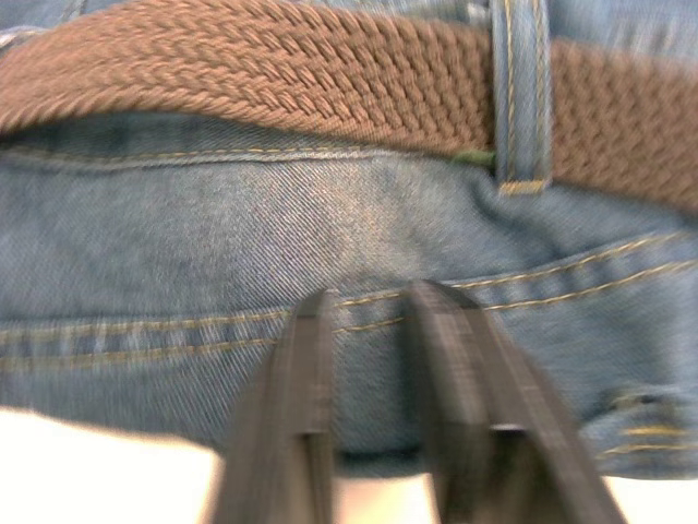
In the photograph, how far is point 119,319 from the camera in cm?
10.5

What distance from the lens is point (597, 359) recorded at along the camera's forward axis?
0.098m

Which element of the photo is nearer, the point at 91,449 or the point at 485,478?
the point at 485,478

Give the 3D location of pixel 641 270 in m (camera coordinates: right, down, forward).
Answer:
(0.067, 0.003, 0.096)

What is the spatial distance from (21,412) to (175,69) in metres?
0.097

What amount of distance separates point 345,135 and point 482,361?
0.213ft

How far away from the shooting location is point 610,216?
10.0 cm

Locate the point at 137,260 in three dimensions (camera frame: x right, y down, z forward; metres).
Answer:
(-0.052, 0.001, 0.105)

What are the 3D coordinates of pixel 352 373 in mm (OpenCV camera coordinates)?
(1, 26, 96)

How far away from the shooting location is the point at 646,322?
96 mm

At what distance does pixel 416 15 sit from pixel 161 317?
0.325ft

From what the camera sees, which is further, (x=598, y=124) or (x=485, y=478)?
(x=598, y=124)

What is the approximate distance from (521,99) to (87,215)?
10.9cm

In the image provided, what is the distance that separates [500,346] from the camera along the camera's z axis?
0.231 ft

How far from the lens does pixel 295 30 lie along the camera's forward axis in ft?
0.324

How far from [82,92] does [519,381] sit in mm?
106

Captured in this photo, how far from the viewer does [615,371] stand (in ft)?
0.319

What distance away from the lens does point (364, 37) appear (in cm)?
10.0

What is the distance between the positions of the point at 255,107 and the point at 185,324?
5.4 centimetres

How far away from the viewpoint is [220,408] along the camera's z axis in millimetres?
98
